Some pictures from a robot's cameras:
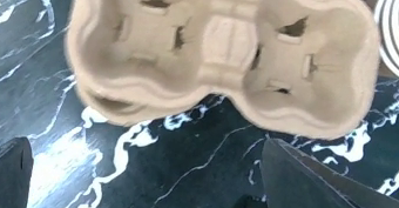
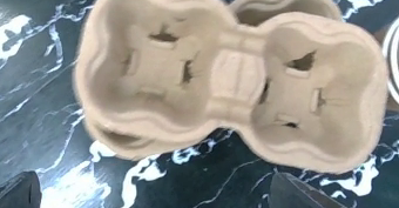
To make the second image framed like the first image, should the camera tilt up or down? down
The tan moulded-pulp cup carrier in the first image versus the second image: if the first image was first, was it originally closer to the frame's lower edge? no
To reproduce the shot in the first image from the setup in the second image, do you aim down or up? down
